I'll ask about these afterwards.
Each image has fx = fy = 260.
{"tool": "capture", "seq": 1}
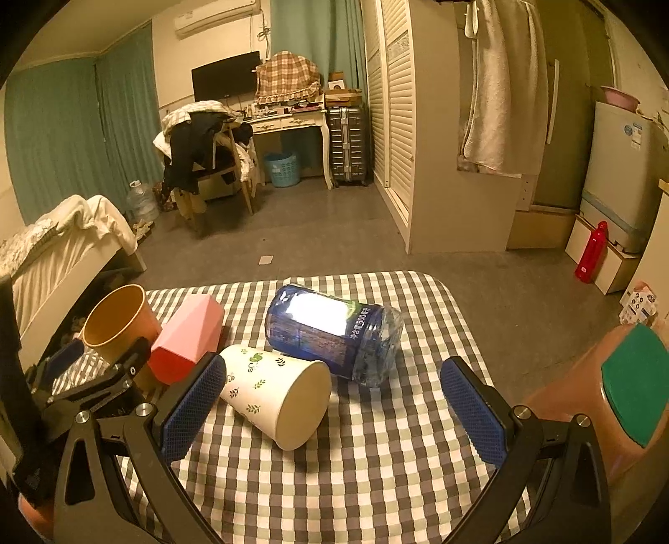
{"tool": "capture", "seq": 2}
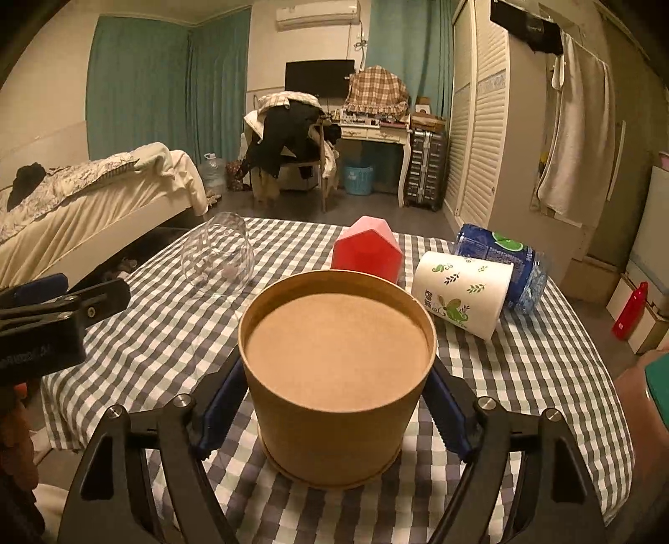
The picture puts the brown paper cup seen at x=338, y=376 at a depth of 8 cm.
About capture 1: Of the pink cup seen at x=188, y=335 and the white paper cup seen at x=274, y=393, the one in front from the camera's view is the white paper cup.
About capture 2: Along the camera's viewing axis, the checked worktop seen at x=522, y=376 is 16 cm out.
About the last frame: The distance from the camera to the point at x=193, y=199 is 131 cm.
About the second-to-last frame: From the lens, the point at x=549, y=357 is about 71 cm away.
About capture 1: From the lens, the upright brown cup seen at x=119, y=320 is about 21 cm away.
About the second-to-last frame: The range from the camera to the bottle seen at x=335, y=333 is 19 cm.
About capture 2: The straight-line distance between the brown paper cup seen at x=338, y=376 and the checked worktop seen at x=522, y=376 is 18 cm.
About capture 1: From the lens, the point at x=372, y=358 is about 18 cm away.
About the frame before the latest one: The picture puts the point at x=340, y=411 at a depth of 20 cm.
